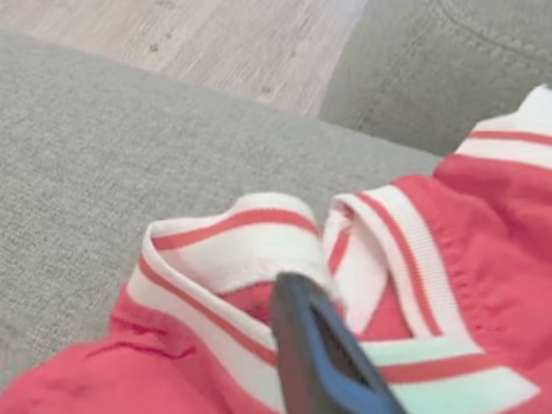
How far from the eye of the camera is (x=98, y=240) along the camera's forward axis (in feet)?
0.66

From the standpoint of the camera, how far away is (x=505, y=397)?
13.9 cm

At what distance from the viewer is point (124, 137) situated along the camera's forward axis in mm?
240

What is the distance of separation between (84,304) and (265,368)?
0.210 ft

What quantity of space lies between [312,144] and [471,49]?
142mm

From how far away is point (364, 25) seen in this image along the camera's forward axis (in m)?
0.43

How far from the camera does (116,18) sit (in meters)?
0.91

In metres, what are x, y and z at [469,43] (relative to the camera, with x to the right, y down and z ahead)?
(0.089, -0.077, 0.360)

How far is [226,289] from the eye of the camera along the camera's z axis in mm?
156

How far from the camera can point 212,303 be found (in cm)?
15.5

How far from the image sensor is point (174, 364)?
0.17 meters

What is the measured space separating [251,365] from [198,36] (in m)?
0.79

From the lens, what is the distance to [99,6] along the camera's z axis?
0.93 metres

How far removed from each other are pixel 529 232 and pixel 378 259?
44 mm

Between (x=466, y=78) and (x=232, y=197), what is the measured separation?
7.19 inches

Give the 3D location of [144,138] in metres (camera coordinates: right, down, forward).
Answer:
(-0.046, -0.024, 0.240)

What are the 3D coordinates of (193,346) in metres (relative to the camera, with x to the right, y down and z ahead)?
(-0.020, 0.034, 0.164)
